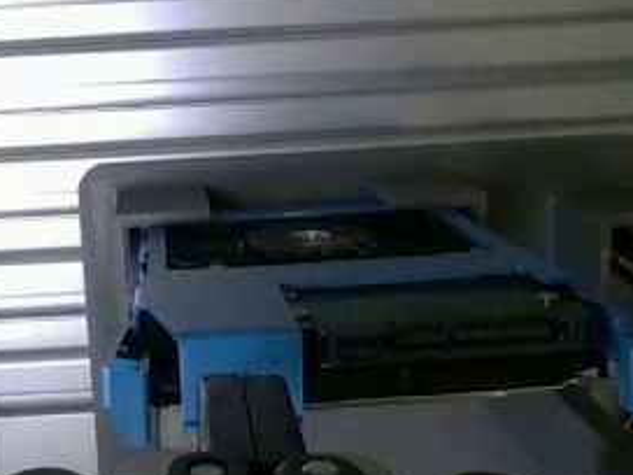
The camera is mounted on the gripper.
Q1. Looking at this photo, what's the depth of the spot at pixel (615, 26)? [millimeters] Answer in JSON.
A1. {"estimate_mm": 361}

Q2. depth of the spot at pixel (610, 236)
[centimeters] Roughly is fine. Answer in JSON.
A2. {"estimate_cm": 34}

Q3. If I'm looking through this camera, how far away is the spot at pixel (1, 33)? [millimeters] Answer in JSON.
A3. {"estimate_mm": 323}

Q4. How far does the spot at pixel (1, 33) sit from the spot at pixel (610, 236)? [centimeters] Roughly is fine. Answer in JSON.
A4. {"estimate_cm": 23}

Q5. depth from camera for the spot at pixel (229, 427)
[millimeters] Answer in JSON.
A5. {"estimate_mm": 131}

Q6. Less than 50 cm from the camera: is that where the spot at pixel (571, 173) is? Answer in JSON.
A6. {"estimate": true}

